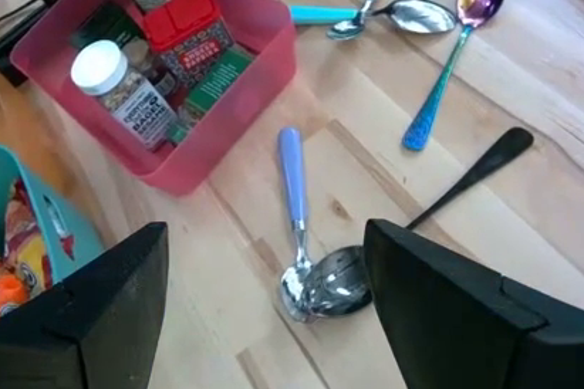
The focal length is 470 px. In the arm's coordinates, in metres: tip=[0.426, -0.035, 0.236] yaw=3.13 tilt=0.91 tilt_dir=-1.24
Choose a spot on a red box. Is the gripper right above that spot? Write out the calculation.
Red box: at (185, 30)
Where the gripper would land: (390, 351)
Error right in the picture ~ -0.116 m
Error up in the picture ~ 0.242 m
Picture right, in the arm's axes = (cos(yaw), sin(yaw)) = (cos(3.13), sin(3.13)) = (-1.000, 0.012)
Picture up, in the arm's axes = (-sin(yaw), cos(yaw)) = (-0.012, -1.000)
Move = error right * picture right + error up * picture up = -0.116 * (-1.000, 0.012) + 0.242 * (-0.012, -1.000) = (0.113, -0.243) m
New position = tip + move = (0.426, -0.035) + (0.113, -0.243) = (0.539, -0.278) m
Distance to move = sqrt(0.113**2 + (-0.243)**2) = 0.268 m
Lined up (within 0.02 m)? 0.268 >= 0.02, so no
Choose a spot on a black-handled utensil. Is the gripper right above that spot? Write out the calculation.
Black-handled utensil: at (478, 171)
Where the gripper would land: (390, 351)
Error right in the picture ~ 0.079 m
Error up in the picture ~ 0.120 m
Picture right, in the arm's axes = (cos(yaw), sin(yaw)) = (cos(3.13), sin(3.13)) = (-1.000, 0.012)
Picture up, in the arm's axes = (-sin(yaw), cos(yaw)) = (-0.012, -1.000)
Move = error right * picture right + error up * picture up = 0.079 * (-1.000, 0.012) + 0.120 * (-0.012, -1.000) = (-0.080, -0.119) m
New position = tip + move = (0.426, -0.035) + (-0.080, -0.119) = (0.346, -0.154) m
Distance to move = sqrt((-0.080)**2 + (-0.119)**2) = 0.143 m
Lined up (within 0.02 m)? 0.143 >= 0.02, so no
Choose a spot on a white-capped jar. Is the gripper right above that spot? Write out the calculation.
White-capped jar: at (100, 64)
Where the gripper would land: (390, 351)
Error right in the picture ~ -0.173 m
Error up in the picture ~ 0.203 m
Picture right, in the arm's axes = (cos(yaw), sin(yaw)) = (cos(3.13), sin(3.13)) = (-1.000, 0.012)
Picture up, in the arm's axes = (-sin(yaw), cos(yaw)) = (-0.012, -1.000)
Move = error right * picture right + error up * picture up = -0.173 * (-1.000, 0.012) + 0.203 * (-0.012, -1.000) = (0.171, -0.205) m
New position = tip + move = (0.426, -0.035) + (0.171, -0.205) = (0.597, -0.240) m
Distance to move = sqrt(0.171**2 + (-0.205)**2) = 0.267 m
Lined up (within 0.02 m)? 0.267 >= 0.02, so no
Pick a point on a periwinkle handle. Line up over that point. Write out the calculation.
Periwinkle handle: at (294, 185)
Where the gripper would land: (390, 351)
Error right in the picture ~ -0.054 m
Error up in the picture ~ 0.126 m
Picture right, in the arm's axes = (cos(yaw), sin(yaw)) = (cos(3.13), sin(3.13)) = (-1.000, 0.012)
Picture up, in the arm's axes = (-sin(yaw), cos(yaw)) = (-0.012, -1.000)
Move = error right * picture right + error up * picture up = -0.054 * (-1.000, 0.012) + 0.126 * (-0.012, -1.000) = (0.052, -0.127) m
New position = tip + move = (0.426, -0.035) + (0.052, -0.127) = (0.478, -0.162) m
Distance to move = sqrt(0.052**2 + (-0.127)**2) = 0.137 m
Lined up before moving (within 0.02 m)? 0.137 >= 0.02, so no
